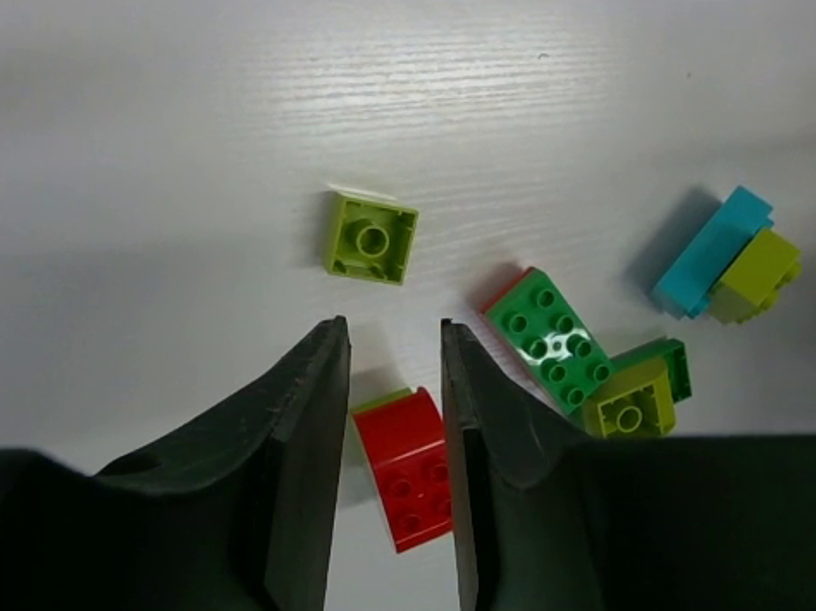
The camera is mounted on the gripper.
> If the green brick near <532, 317> were pushed a little toward the right edge of the frame, would it get farther from the centre?
yes
> For a narrow frame that holds only half the photo, left or right, which half should go in so the green brick near <532, 317> is excluded?
left
> A scan reads the image's pixels row by row starting from the top. Which does it reach first, the green brick near <532, 317> or the red lego near <400, 431>?
the green brick
